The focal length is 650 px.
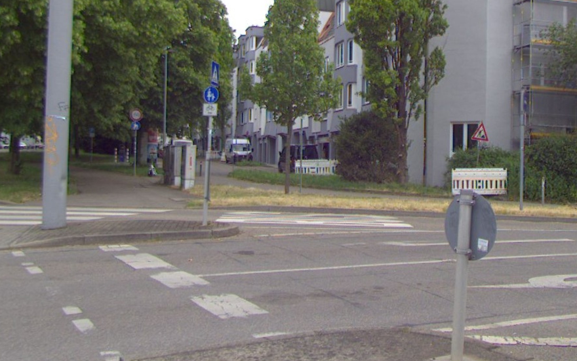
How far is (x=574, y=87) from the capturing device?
93.7ft

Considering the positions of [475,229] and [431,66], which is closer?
[475,229]

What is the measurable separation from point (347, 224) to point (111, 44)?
11570 millimetres

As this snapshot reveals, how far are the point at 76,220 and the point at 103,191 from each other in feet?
21.7

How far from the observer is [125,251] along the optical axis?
26.5 ft

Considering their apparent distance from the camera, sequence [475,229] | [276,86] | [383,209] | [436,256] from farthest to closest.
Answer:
1. [276,86]
2. [383,209]
3. [436,256]
4. [475,229]

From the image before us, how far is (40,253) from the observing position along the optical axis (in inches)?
311

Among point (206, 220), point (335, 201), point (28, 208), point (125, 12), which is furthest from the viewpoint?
point (125, 12)

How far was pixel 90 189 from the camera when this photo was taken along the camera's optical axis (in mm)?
16901

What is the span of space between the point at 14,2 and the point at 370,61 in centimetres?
1414

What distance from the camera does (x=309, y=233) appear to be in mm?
10190

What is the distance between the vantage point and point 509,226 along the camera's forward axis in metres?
11.9

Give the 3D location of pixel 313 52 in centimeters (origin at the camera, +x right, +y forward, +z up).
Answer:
(84, 2077, 399)

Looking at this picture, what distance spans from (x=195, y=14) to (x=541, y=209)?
2550 centimetres

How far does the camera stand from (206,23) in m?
35.7

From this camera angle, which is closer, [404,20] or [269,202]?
[269,202]

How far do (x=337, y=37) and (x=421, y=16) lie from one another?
18704 millimetres

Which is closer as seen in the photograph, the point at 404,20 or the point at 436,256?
the point at 436,256

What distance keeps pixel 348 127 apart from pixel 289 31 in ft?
28.3

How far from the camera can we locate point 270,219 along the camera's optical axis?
1155 cm

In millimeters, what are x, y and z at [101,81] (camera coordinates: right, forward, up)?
(-5637, 19873, 2889)

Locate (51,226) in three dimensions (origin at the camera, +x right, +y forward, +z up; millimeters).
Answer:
(-3456, 9737, -635)

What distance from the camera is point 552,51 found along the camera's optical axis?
2609 cm
